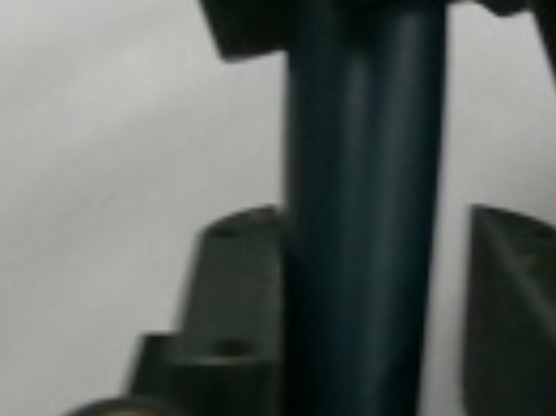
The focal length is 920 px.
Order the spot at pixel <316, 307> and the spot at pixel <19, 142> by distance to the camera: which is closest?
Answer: the spot at pixel <316, 307>
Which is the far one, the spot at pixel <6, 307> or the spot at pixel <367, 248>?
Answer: the spot at pixel <6, 307>
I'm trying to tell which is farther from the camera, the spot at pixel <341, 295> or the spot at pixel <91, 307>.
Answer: the spot at pixel <91, 307>
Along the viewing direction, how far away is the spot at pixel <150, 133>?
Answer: 29.5 cm
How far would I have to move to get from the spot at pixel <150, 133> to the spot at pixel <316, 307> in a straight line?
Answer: 21.7 cm
